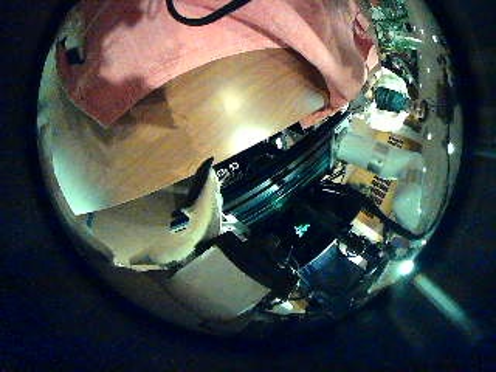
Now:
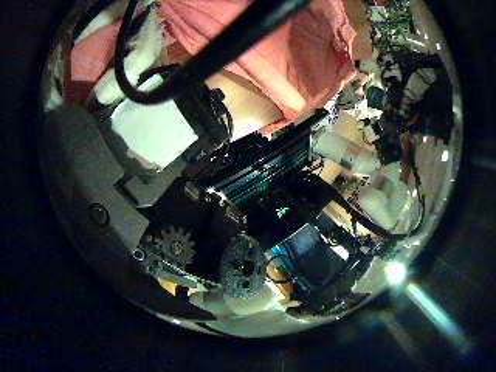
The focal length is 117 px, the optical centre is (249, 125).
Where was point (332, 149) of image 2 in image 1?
[356, 153]
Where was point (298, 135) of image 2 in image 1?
[320, 139]
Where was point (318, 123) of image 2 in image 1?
[340, 124]
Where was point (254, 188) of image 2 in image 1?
[273, 205]
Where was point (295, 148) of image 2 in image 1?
[317, 154]
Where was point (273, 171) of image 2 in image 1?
[293, 184]
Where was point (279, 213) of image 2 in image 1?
[300, 231]
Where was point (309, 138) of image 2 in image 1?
[330, 143]
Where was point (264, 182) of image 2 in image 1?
[283, 197]
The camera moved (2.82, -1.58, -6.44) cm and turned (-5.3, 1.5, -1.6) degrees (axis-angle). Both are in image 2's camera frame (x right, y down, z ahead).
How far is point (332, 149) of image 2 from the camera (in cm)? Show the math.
Same point in image 1: (356, 153)
Lens distortion: too large to triangulate
Depth ≈ 32.9 cm
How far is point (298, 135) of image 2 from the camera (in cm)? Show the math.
Same point in image 1: (320, 139)
Lens distortion: too large to triangulate
Depth ≈ 34.7 cm
